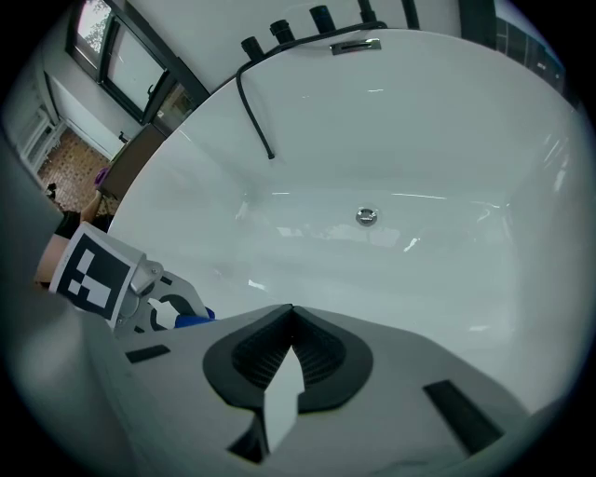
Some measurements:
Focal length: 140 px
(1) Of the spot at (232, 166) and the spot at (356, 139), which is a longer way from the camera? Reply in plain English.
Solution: The spot at (232, 166) lies farther out.
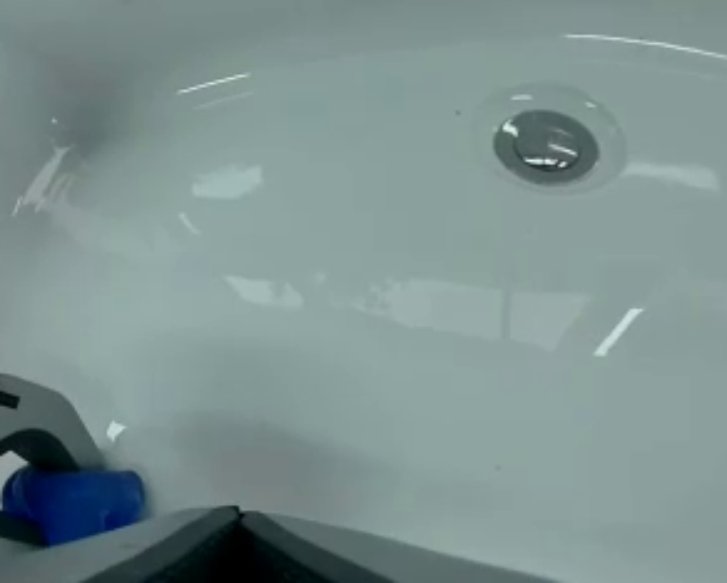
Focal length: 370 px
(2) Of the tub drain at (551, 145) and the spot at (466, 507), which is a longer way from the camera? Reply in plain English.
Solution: The tub drain at (551, 145) lies farther out.
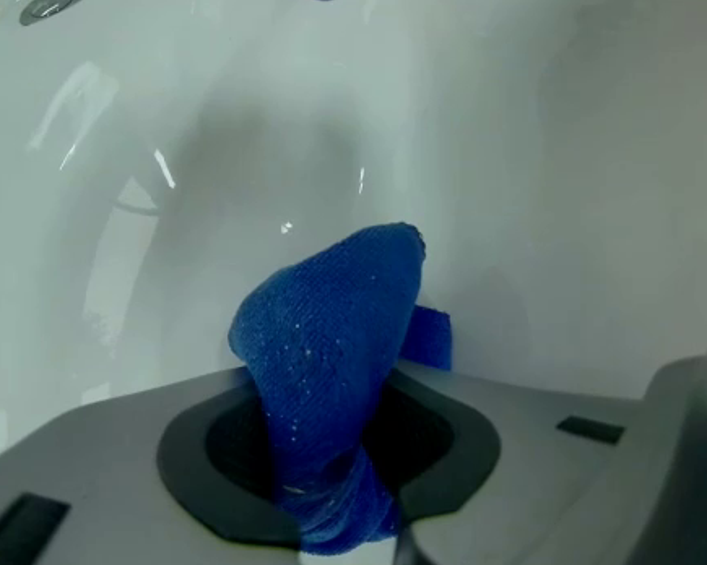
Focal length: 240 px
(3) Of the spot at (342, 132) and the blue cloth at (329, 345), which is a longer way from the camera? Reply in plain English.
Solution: The spot at (342, 132) lies farther out.
